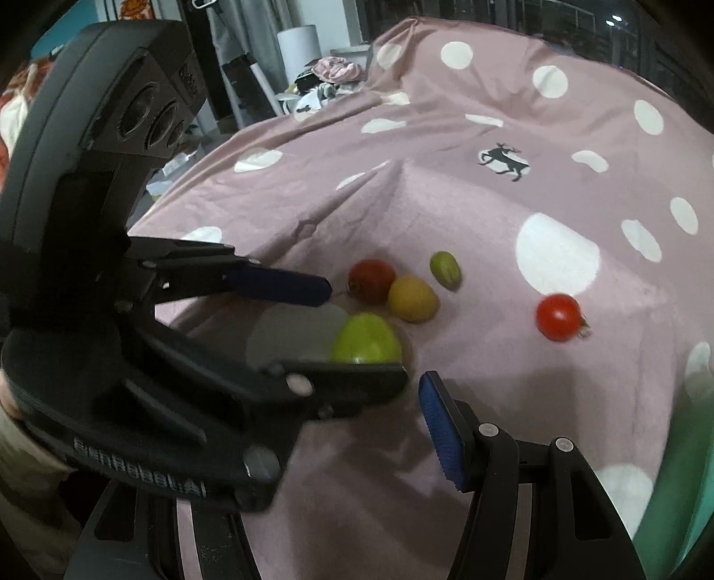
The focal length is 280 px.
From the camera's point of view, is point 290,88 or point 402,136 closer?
point 402,136

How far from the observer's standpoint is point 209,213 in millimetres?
274

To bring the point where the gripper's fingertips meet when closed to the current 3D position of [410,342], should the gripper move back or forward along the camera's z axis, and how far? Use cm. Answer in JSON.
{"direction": "forward", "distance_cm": 2.7}

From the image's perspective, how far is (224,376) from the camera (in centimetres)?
6.3

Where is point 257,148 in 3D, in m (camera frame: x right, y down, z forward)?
(-0.149, -0.239, 0.352)

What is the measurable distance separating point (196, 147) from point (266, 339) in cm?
105.7

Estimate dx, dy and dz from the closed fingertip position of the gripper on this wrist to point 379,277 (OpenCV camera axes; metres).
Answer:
(0.014, -0.053, 0.034)

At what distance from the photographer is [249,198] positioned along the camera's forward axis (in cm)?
27.7

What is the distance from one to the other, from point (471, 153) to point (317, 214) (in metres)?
0.23

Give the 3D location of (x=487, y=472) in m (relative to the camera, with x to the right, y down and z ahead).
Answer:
(0.034, 0.043, 0.055)

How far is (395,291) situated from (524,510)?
0.14m

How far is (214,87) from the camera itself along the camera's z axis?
59.44 inches

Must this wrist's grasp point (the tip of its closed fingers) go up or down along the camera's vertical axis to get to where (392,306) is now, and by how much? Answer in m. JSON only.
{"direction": "up", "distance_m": 0.036}

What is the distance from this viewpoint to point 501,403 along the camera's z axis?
123 millimetres

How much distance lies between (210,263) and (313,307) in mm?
75

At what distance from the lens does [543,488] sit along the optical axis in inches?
1.94

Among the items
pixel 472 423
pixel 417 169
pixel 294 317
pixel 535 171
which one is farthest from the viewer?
pixel 535 171

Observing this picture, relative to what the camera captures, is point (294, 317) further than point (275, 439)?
Yes

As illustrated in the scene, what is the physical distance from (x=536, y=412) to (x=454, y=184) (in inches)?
7.04

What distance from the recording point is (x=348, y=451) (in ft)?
0.40

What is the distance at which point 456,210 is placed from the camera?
0.648ft

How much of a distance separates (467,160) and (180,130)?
289 mm

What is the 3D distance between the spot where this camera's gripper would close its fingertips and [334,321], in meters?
0.05

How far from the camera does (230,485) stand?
0.141ft

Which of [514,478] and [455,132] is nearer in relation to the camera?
[514,478]

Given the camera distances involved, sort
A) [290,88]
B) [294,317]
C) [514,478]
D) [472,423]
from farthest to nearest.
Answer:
[290,88] > [294,317] > [472,423] > [514,478]

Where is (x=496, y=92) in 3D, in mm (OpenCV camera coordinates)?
(258, -389, 339)
